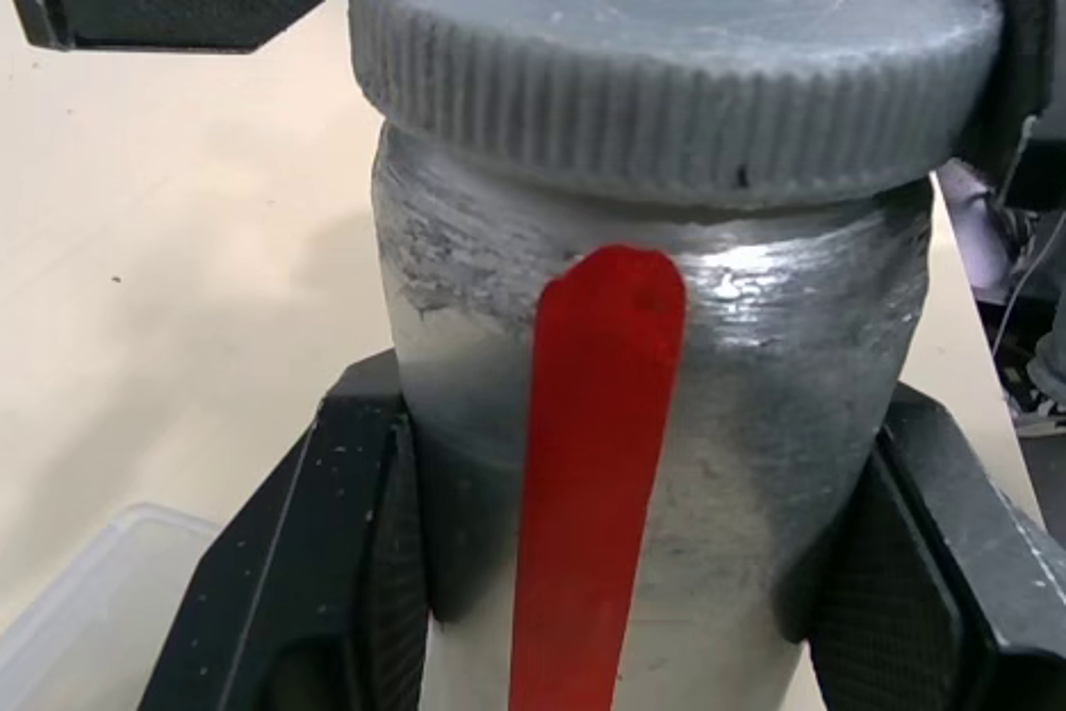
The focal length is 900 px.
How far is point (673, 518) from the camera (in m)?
0.065
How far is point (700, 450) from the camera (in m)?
0.062
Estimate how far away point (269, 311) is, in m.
0.348
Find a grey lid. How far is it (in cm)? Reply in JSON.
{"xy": [607, 42], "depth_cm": 5.3}
